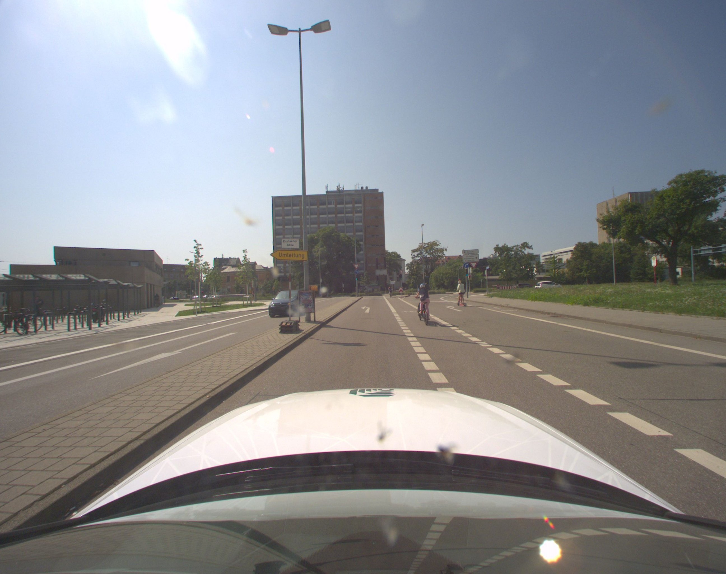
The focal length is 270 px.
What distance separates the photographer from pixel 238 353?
5800mm

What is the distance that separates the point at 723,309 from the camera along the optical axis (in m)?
9.35

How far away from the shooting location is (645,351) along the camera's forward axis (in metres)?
6.06

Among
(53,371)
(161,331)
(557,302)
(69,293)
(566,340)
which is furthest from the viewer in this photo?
(69,293)

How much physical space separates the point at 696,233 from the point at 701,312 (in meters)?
82.3

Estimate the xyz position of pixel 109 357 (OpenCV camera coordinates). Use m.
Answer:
(-6.40, 1.75, 6.72)

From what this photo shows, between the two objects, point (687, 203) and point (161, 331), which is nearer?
point (161, 331)

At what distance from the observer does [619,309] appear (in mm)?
13013

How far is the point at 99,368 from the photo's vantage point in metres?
5.68

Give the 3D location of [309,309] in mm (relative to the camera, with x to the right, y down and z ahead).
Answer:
(-2383, 965, 11053)

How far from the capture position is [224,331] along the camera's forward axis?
10.2 metres

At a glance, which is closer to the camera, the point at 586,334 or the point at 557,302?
the point at 586,334

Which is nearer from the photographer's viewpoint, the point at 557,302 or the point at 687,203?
the point at 557,302

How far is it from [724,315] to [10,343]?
24604 mm

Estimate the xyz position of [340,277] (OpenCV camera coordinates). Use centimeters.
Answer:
(-787, -221, 7621)

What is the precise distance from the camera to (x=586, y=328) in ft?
30.8

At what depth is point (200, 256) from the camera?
22.7m

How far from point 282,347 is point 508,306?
54.5 feet

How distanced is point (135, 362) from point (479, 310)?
15.4 metres

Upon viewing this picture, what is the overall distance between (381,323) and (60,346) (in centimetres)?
1050

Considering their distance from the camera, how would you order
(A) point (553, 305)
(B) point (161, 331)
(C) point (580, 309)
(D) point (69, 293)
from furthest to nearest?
(D) point (69, 293) > (A) point (553, 305) > (C) point (580, 309) > (B) point (161, 331)

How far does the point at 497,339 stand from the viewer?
7744 millimetres

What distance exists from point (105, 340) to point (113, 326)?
605 cm
